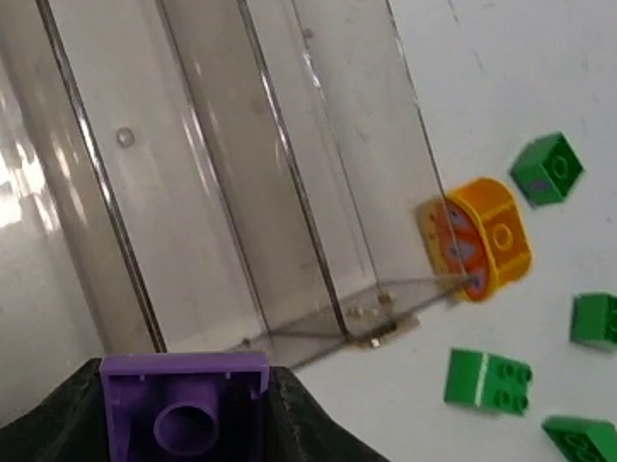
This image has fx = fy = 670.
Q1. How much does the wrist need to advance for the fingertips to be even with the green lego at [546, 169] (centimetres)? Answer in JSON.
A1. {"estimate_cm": 24.3}

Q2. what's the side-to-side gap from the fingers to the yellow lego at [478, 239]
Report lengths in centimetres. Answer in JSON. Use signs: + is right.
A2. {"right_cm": 14.3}

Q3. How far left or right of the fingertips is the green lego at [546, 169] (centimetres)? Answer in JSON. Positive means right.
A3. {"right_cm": 20.8}

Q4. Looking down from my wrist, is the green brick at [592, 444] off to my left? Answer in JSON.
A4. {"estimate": false}

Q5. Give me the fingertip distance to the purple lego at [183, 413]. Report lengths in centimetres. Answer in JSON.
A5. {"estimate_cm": 1.3}

